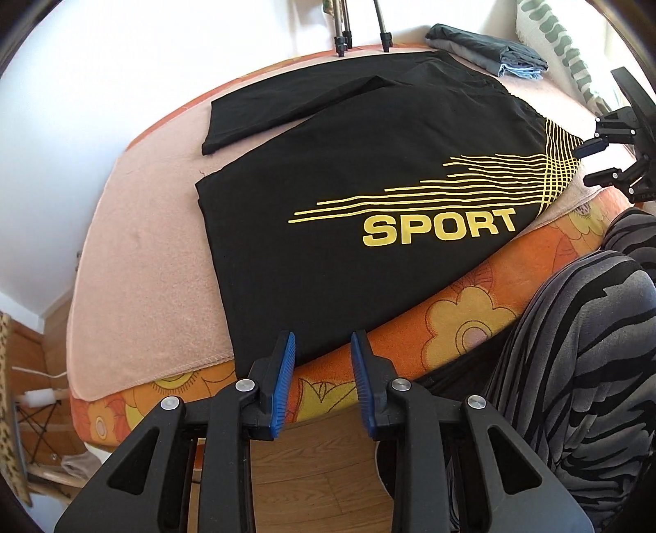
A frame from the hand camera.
<question>The orange flowered mattress near (471, 320) to the spot at (525, 265), how far (centimetres)? Answer in a sentence.</question>
<answer>The estimated distance from the spot at (525, 265) to the orange flowered mattress near (471, 320) is 6.6 cm.</answer>
<question>Does the pink towel near (144, 267) lie beyond 40 cm of the camera? (Y/N)</question>
<answer>N</answer>
<question>Can you tell me which is farther away, the spot at (302, 90) or the orange flowered mattress near (471, 320)? Answer in a sentence.</question>
<answer>Between the spot at (302, 90) and the orange flowered mattress near (471, 320), the one lying at greater depth is the spot at (302, 90).</answer>
